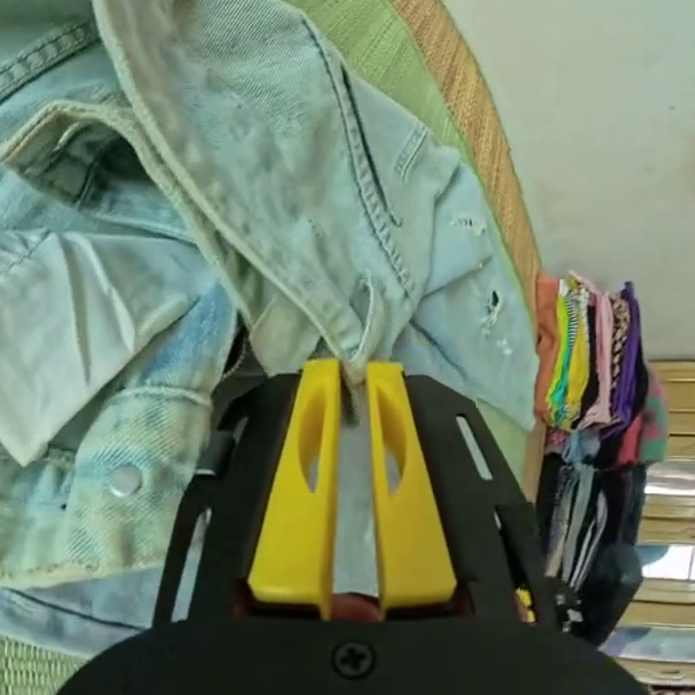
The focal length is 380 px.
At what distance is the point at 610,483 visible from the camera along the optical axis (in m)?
1.066

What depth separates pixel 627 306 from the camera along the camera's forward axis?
3.062 ft

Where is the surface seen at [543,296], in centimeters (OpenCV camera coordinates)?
(60.4, -16.6, 106.9)

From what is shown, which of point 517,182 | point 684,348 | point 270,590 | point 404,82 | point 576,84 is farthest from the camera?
point 684,348

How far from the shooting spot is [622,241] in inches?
39.69

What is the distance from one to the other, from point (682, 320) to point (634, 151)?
0.956 meters

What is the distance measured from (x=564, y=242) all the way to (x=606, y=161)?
0.360m

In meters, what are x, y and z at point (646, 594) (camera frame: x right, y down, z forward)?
(1.397, 1.122, 1.165)

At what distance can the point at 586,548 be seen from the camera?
1015 millimetres

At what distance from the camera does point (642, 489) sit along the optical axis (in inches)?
39.93

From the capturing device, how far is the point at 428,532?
2.69 inches

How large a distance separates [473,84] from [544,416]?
94.0 cm

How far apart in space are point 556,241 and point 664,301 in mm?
602

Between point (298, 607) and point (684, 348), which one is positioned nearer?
point (298, 607)

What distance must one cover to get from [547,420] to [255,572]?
127.6 cm

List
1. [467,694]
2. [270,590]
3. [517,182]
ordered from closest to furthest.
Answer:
[467,694]
[270,590]
[517,182]

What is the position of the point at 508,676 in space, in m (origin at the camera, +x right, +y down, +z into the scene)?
(0.024, 0.049, 0.039)

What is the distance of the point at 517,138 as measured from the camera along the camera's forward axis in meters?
0.820

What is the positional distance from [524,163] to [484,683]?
1.106 m

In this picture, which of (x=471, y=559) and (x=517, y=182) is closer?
(x=471, y=559)

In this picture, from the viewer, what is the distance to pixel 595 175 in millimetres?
833

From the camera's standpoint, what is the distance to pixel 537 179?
3.008 ft

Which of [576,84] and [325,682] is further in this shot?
[576,84]
